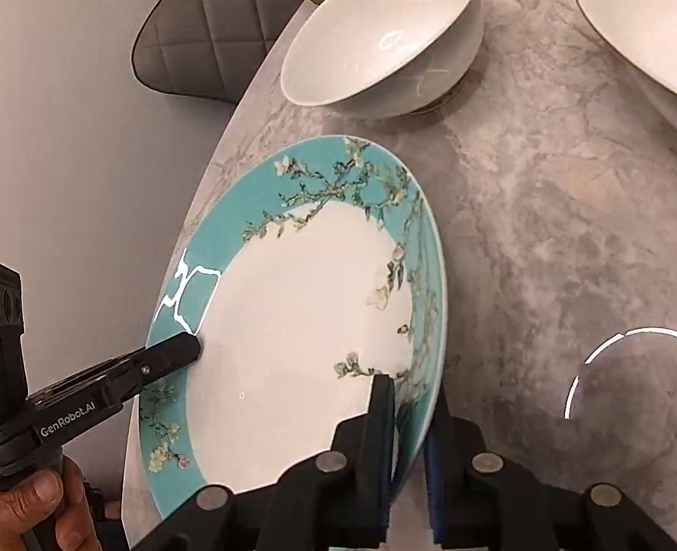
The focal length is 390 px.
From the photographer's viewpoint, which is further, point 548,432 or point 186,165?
point 186,165

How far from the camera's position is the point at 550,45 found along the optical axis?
15.2 cm

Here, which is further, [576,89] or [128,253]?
[128,253]

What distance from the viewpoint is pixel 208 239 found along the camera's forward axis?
0.23 m

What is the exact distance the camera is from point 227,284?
0.23 metres

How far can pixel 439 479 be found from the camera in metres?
0.07

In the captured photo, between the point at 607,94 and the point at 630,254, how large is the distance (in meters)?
0.08

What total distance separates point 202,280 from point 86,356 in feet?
2.17

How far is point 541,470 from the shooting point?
112 mm

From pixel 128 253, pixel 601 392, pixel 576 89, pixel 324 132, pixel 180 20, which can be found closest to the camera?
pixel 601 392

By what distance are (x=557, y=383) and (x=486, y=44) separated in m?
0.18

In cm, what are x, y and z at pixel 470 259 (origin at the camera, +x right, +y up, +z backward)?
(5.5, 0.7, -15.5)

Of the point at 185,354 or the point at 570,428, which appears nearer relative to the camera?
the point at 570,428

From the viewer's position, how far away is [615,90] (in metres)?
0.12

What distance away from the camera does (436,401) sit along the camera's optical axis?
0.09 meters

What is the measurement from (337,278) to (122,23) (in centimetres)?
76.7

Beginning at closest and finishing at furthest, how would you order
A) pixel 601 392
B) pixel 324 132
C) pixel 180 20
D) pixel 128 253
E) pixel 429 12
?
pixel 601 392
pixel 429 12
pixel 324 132
pixel 180 20
pixel 128 253

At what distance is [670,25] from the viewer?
0.351ft

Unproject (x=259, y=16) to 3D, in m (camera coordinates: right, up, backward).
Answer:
(-0.161, 0.462, -0.578)

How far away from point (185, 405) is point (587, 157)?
0.831 feet

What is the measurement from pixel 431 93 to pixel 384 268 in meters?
0.09

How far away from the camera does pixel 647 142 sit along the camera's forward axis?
0.369 ft

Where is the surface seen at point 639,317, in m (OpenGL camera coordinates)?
(0.103, -0.014, -0.104)
